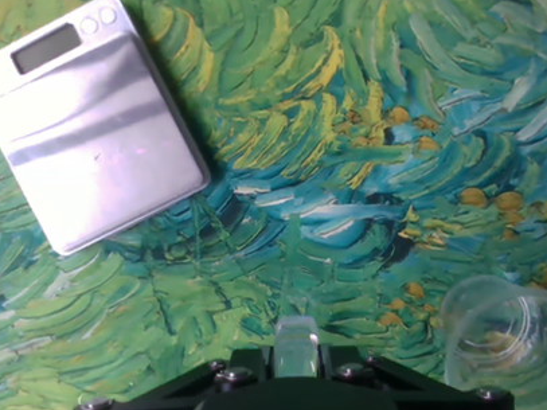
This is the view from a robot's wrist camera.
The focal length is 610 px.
[request] How far does pixel <393, 67> lie from the point of view of this shot?
[reply] Roughly 35.7 centimeters from the viewpoint.
[request] How far does pixel <311, 237> lie from the point of view of this shot?
[reply] Roughly 37.2 centimeters from the viewpoint.
[request] How far does pixel <506, 307> lie from the point of view of this shot?
[reply] Roughly 36.1 centimeters from the viewpoint.
[request] How far does pixel <499, 108> lie from the point of view of this shot?
[reply] Roughly 35.3 centimeters from the viewpoint.
[request] How far does pixel <160, 289> lie from the point of view of this shot?
[reply] Roughly 38.2 centimeters from the viewpoint.
[request] How far does pixel <440, 12> lie from the point of view of this shot?
[reply] Roughly 35.1 centimeters from the viewpoint.
[request] From where this photo was taken, how far away is pixel <445, 179>?
[reply] Around 36.1 centimeters.
[request] How far are pixel <445, 179> and pixel <160, 289> from each other?
[reply] They're about 18.7 centimeters apart.
